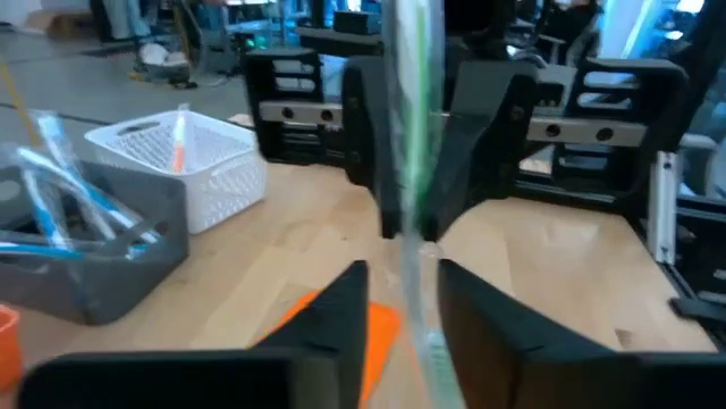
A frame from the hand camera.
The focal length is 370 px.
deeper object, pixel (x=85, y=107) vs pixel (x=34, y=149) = pixel (x=85, y=107)
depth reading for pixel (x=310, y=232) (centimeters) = 45.7
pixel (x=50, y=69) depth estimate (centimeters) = 399.5
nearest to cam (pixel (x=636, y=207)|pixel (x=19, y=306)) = pixel (x=19, y=306)
